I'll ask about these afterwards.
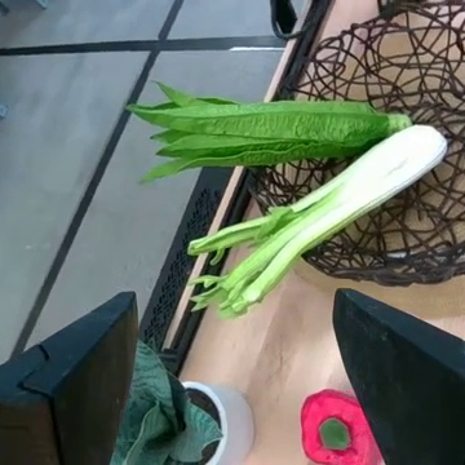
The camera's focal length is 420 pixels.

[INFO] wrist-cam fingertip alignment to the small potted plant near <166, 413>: Left by 38 mm, then down by 233 mm.
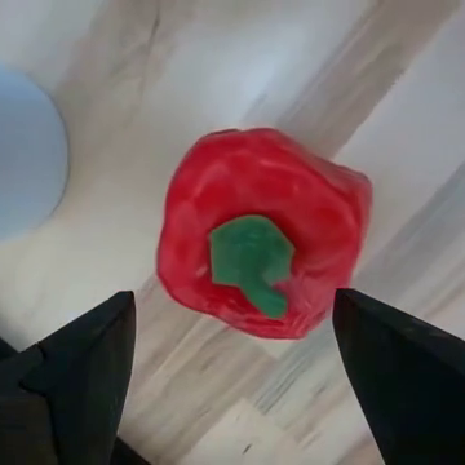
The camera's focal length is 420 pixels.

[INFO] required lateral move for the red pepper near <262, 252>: Right.
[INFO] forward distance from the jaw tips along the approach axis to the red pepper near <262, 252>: 21 mm.
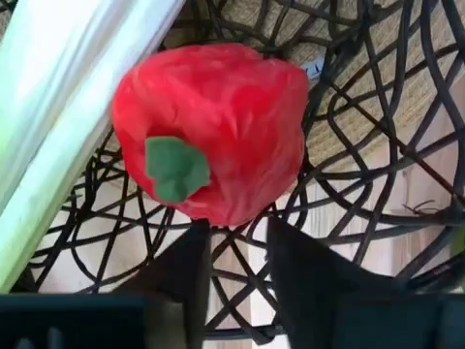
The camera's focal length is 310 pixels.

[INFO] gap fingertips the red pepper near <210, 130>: 36 mm.
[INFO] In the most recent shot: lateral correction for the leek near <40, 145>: Left.
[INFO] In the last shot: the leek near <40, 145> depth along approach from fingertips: 19 mm.
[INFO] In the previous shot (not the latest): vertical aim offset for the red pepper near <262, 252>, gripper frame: Up by 7 mm.
